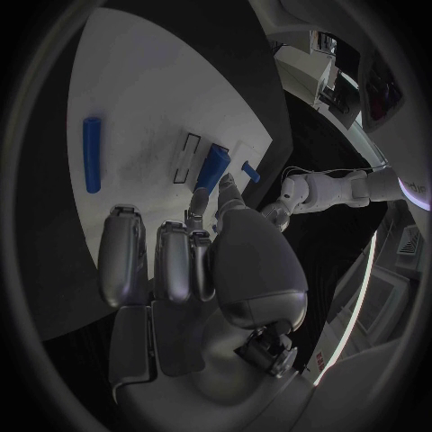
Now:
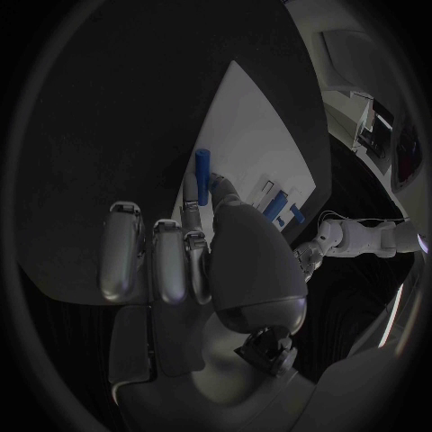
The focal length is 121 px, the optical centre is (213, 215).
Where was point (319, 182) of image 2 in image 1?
[275, 135]
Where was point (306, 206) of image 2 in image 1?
[264, 165]
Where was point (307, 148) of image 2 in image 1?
[250, 90]
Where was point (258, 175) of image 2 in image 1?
[175, 129]
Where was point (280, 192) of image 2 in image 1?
[213, 146]
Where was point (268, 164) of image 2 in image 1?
[187, 111]
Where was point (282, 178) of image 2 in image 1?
[218, 130]
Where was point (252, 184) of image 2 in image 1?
[169, 143]
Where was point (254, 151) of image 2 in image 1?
[155, 97]
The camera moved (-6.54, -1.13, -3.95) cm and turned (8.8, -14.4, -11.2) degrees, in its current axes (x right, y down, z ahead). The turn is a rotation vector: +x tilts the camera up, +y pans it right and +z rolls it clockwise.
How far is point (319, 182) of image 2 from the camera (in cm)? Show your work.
Match in image 1: (275, 135)
Lens distortion: too large to triangulate
Depth ≈ 30.8 cm
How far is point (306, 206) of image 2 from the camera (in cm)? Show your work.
Match in image 1: (264, 165)
Lens distortion: too large to triangulate
Depth ≈ 37.8 cm
